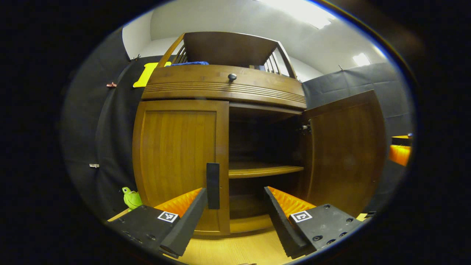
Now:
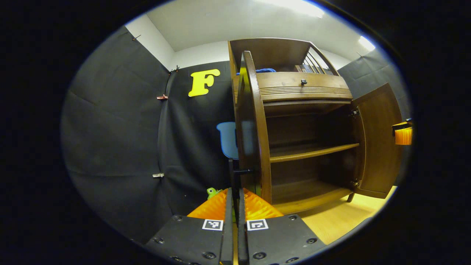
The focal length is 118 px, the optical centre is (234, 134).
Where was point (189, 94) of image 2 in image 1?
[134, 84]
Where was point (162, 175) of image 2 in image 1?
[97, 166]
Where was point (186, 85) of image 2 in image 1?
[135, 75]
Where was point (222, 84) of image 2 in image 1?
hidden
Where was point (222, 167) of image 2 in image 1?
hidden
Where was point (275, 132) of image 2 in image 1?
hidden
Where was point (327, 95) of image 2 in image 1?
[263, 98]
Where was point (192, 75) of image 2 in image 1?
[146, 65]
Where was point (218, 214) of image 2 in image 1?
on the gripper
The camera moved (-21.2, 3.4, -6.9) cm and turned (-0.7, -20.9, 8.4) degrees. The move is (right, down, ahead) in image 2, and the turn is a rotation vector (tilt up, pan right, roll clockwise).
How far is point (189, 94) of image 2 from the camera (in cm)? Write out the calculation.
Match in image 1: (134, 84)
Lens distortion: too large to triangulate
Estimated depth ≈ 98.2 cm
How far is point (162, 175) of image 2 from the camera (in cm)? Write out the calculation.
Match in image 1: (97, 166)
Lens distortion: too large to triangulate
Estimated depth ≈ 81.0 cm
